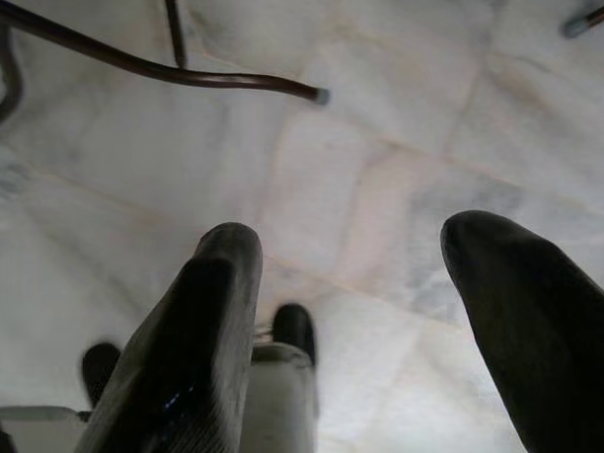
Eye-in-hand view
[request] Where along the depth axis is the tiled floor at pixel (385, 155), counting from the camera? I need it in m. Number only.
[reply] 0.648
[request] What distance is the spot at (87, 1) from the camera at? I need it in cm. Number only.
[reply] 80.2
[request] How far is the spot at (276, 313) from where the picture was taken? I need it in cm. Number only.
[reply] 64.1
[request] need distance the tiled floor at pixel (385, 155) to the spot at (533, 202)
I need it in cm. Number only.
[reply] 24.6
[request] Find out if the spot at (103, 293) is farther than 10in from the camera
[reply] Yes
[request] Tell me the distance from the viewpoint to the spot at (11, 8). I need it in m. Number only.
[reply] 0.396
